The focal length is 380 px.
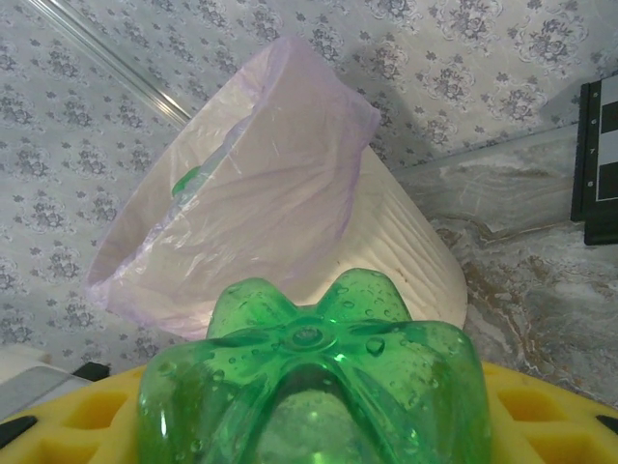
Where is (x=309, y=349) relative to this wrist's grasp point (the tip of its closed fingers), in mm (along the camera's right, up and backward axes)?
(-1, 17, 35)

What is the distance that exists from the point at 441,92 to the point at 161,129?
1.748ft

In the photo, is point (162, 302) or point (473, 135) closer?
point (162, 302)

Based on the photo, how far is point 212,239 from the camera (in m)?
0.22

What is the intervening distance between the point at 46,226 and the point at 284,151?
1.868ft

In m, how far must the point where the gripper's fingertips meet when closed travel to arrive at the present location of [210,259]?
0.14

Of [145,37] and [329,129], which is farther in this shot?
[145,37]

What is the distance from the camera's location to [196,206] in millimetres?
208

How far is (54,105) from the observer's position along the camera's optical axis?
0.64m

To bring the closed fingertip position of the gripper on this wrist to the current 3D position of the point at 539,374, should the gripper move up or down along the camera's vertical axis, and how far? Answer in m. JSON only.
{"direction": "down", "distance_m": 0.083}

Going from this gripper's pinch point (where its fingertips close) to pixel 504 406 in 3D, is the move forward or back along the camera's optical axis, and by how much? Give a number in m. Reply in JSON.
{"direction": "back", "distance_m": 0.027}

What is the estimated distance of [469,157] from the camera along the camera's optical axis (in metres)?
0.53

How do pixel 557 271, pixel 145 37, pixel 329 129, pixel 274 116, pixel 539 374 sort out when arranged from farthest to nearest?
pixel 145 37
pixel 557 271
pixel 539 374
pixel 329 129
pixel 274 116

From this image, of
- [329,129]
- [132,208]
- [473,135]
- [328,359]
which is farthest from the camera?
[473,135]

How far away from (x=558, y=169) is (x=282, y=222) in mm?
349

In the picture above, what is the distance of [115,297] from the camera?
24.2 cm

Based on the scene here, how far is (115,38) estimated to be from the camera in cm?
66.4

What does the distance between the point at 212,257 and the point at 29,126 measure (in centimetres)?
59.4

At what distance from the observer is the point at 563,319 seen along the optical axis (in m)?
0.32

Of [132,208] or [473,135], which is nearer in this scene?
[132,208]

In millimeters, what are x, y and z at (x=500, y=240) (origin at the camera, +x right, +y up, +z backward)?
(209, -9, -413)

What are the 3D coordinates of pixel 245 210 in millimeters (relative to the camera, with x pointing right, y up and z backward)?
(-37, 13, -217)

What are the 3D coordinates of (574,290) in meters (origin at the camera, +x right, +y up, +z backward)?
(0.233, -0.051, -0.330)

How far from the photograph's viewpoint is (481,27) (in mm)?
406

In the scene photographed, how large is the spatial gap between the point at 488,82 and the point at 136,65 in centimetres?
60.8

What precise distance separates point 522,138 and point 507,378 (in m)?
0.50

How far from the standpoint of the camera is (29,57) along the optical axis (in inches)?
24.46
